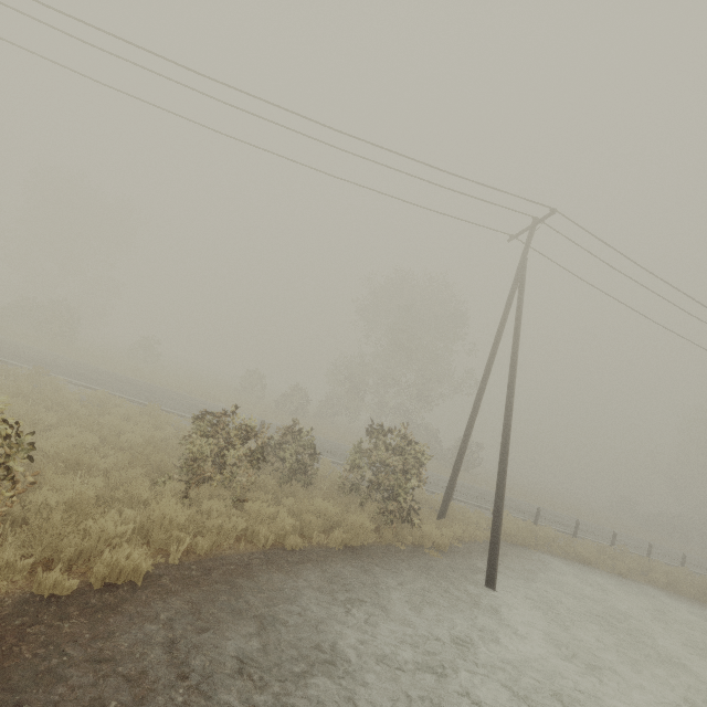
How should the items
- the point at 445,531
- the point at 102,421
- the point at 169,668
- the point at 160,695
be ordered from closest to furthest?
1. the point at 160,695
2. the point at 169,668
3. the point at 102,421
4. the point at 445,531

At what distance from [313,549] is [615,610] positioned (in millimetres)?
10344

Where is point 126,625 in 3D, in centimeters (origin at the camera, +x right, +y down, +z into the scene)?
(-277, 333, 432)

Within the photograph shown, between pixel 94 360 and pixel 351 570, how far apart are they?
2502 cm

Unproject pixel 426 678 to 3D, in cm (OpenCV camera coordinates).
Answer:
(110, 487, 529)

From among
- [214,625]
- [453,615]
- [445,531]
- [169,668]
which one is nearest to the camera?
[169,668]

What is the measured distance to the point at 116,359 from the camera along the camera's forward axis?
27531mm

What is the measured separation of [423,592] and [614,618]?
7.11 m

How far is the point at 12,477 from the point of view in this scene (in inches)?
172

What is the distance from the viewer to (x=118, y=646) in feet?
13.2

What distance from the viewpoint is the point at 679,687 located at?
25.3ft

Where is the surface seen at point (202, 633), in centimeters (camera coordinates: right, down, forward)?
(-197, 366, 462)

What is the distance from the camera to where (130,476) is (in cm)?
743

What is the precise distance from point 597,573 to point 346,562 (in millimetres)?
13007

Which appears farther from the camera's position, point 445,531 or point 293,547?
point 445,531

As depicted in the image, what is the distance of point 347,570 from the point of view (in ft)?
25.0

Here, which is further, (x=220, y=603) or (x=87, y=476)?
(x=87, y=476)

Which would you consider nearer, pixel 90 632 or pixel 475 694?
pixel 90 632

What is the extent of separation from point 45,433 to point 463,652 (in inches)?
408
